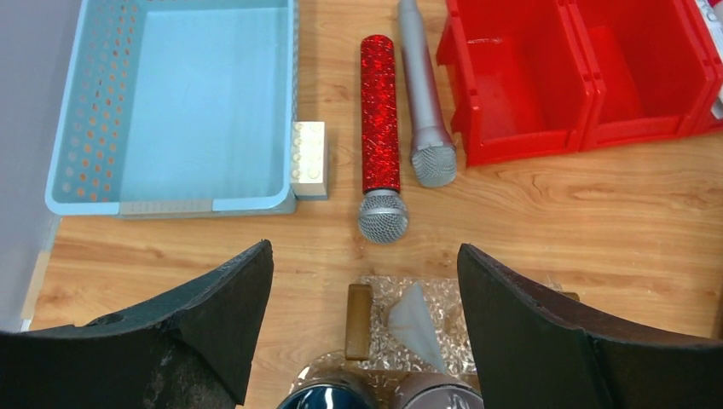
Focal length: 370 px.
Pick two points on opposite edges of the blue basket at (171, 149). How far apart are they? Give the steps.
Real size ≈ 21.5 cm
Edge pixels: (61, 108), (295, 108)
Size in the image = 295 - 61 = 234 px
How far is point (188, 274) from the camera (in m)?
0.379
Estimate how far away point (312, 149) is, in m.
0.352
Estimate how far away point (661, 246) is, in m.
0.388
